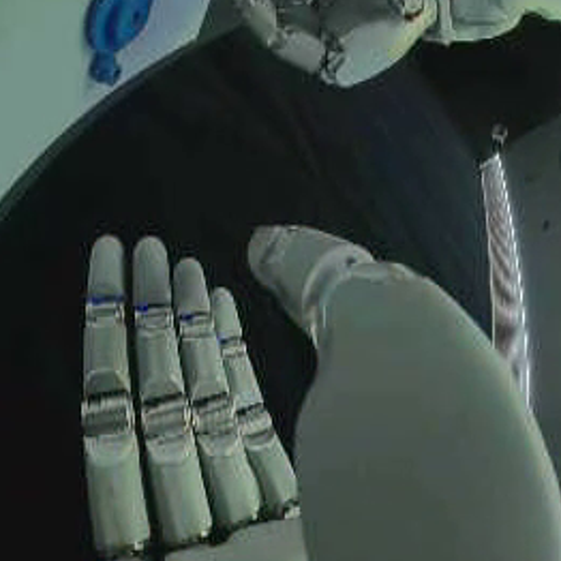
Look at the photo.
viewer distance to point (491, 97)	192.7 centimetres
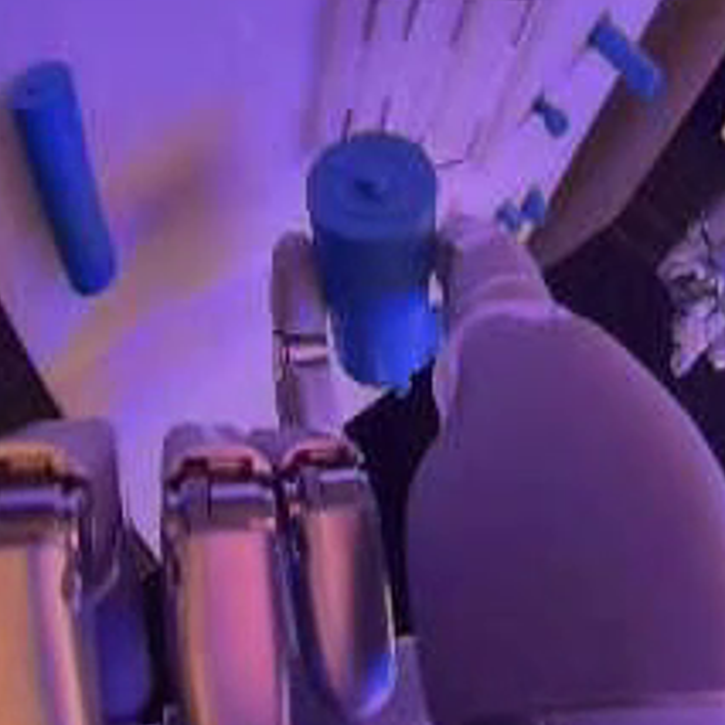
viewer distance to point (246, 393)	24.7 centimetres
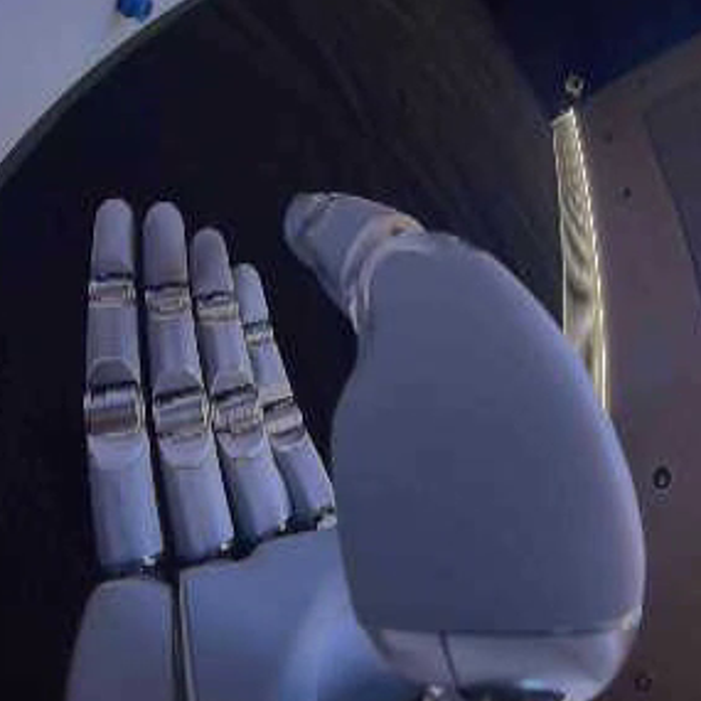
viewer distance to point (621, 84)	168.4 centimetres
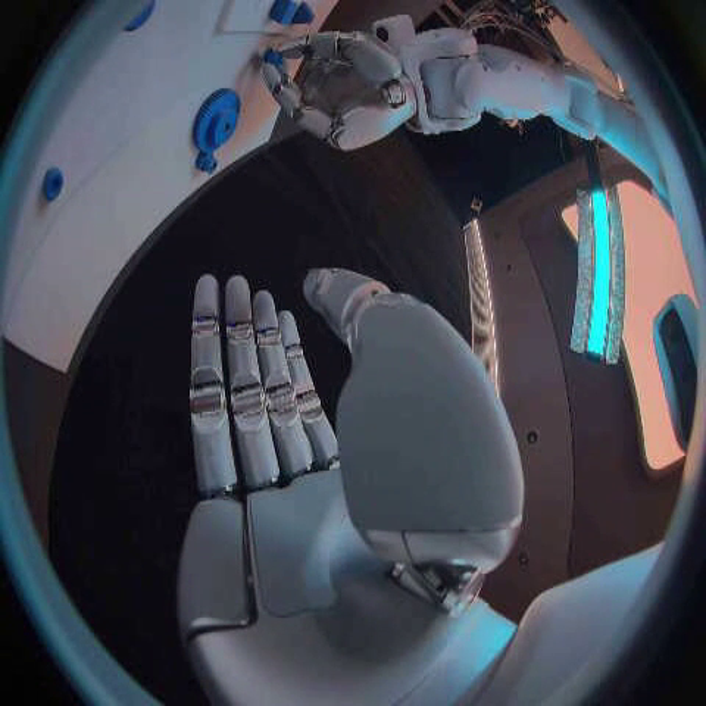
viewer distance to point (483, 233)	205.0 centimetres
